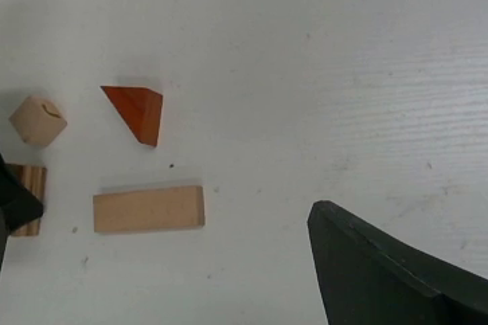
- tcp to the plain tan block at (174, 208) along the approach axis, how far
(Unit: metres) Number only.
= 0.135
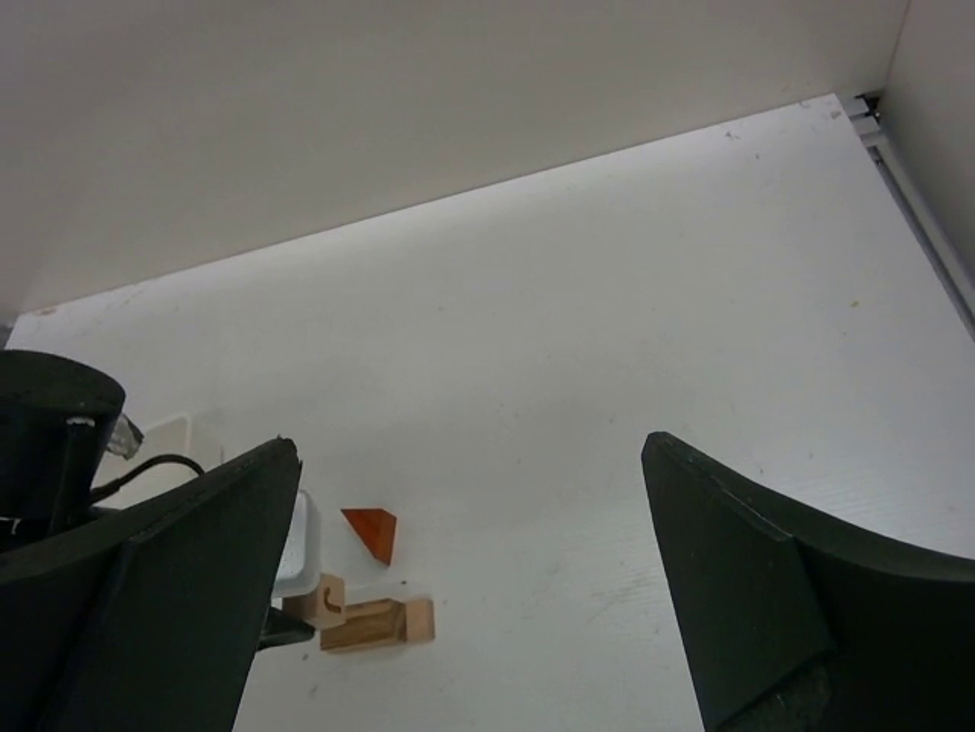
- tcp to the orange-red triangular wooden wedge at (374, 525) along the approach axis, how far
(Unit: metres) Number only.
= 0.144
